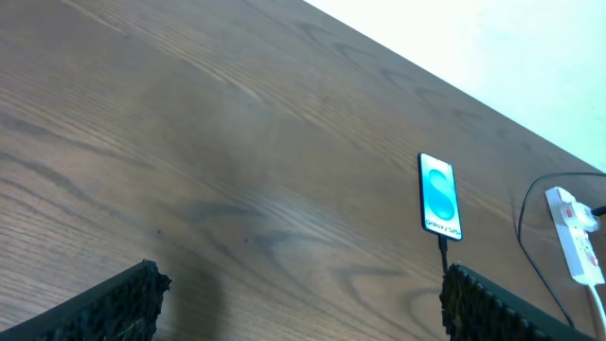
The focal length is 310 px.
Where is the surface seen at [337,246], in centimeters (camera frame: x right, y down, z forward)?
(4.2, 10.0, 40.7)

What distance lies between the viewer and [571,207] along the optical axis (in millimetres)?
602

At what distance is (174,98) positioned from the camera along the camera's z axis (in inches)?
16.55

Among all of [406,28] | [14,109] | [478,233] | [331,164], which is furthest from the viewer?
[406,28]

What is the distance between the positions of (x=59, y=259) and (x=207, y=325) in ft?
0.500

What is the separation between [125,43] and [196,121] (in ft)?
0.522

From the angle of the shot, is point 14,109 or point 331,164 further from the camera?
point 331,164

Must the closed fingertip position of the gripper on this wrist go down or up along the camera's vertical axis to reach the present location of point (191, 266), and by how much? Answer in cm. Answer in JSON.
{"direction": "down", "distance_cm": 6.8}

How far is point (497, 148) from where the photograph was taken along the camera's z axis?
2.284 ft

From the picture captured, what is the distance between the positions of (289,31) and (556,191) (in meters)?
0.659

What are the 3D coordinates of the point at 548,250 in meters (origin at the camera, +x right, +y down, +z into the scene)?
(0.465, 0.152, 0.583)

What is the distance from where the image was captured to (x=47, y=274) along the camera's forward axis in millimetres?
276

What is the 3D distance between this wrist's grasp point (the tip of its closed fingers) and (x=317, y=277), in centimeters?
29.7

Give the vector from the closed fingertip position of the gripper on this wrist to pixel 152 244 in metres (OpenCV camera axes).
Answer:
(-0.160, 0.044, 0.226)

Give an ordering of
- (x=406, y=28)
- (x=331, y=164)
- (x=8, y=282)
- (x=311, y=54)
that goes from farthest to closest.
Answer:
(x=406, y=28), (x=311, y=54), (x=331, y=164), (x=8, y=282)

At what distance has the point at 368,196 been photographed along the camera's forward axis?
473 millimetres

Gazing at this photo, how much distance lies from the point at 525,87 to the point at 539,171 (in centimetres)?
20.2

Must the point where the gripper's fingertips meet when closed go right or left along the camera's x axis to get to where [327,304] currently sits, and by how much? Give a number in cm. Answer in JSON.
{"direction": "right", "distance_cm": 2.6}

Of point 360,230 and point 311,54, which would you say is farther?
point 311,54

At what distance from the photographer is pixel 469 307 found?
0.265 ft

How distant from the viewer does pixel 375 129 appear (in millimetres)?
560

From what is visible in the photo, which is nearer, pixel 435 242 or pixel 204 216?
pixel 204 216

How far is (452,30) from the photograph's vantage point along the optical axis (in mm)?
662

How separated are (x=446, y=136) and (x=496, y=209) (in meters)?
0.171

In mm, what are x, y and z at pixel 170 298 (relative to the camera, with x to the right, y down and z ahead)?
(-135, 127, 304)

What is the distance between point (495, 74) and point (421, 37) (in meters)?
0.199

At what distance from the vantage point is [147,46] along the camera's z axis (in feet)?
1.465
